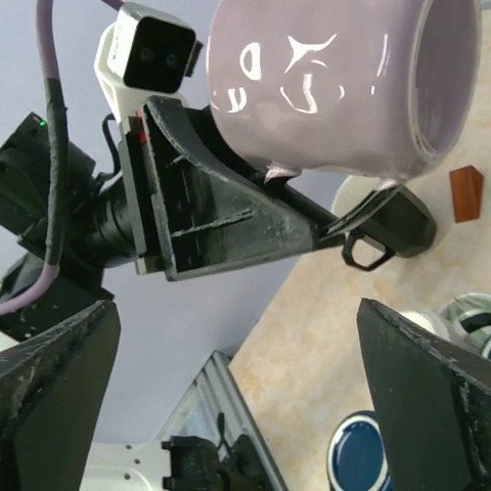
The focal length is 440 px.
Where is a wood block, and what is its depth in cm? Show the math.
Pixel: (467, 179)
Edges: (466, 166), (466, 220)
Size in pixels = 220 - 166 = 54 px
Actual size ~ 6.4 cm
Distance from the camera = focal length * actual size / size in pixels = 440 * 6.4 / 54 = 52.1 cm
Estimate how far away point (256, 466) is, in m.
0.588
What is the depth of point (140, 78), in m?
0.259
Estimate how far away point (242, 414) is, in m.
0.675
